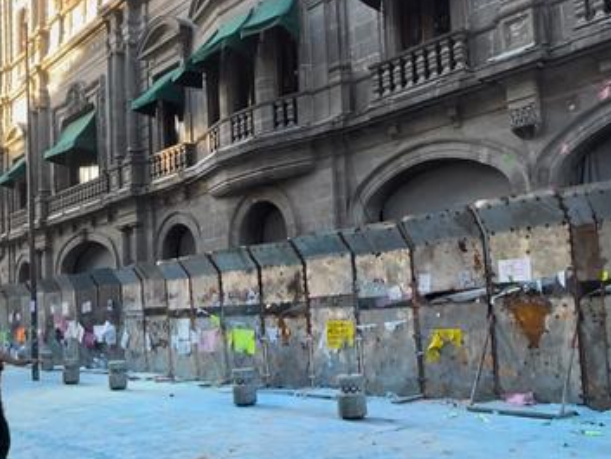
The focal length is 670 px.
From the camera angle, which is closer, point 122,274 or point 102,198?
point 122,274

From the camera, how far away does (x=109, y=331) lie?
20.0 meters

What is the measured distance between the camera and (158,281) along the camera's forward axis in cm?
1829

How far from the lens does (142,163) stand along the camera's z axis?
77.9ft

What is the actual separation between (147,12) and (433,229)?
16.9 meters

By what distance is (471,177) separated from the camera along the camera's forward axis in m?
15.1

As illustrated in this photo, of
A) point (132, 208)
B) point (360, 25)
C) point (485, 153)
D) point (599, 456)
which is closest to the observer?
point (599, 456)

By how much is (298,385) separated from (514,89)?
7199 mm

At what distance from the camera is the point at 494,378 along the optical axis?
10873mm

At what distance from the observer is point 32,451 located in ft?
27.3

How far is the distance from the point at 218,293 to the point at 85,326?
24.9ft

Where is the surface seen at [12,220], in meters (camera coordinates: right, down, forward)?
(-14.47, -0.43, 32.12)

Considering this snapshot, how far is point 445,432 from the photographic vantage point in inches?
342

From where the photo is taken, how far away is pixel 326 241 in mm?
13480

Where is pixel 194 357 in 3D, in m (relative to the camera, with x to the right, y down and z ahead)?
(-2.82, 3.24, 16.58)

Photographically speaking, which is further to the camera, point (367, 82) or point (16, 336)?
point (16, 336)

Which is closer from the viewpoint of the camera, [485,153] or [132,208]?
[485,153]

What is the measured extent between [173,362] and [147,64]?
38.8 ft

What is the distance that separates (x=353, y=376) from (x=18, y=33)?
3165 centimetres

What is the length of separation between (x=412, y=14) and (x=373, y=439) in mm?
11251

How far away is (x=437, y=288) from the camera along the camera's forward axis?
466 inches

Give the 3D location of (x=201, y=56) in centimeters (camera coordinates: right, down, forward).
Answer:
(-299, -484, 1924)

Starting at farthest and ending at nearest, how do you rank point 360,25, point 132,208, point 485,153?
point 132,208
point 360,25
point 485,153
